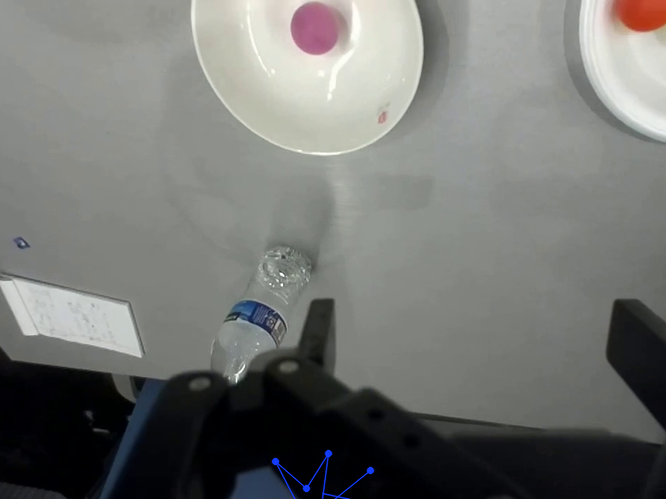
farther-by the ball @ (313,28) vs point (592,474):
13 inches
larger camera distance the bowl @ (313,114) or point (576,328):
point (576,328)
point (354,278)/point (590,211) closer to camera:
point (590,211)
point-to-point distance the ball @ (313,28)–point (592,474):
15 inches
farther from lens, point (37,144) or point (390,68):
point (37,144)
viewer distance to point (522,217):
20 inches
